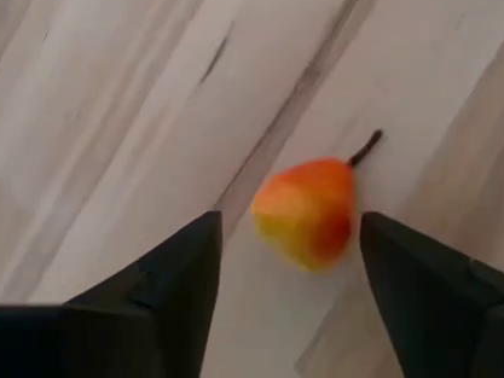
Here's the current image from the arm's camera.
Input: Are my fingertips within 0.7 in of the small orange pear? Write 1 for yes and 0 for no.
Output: 1
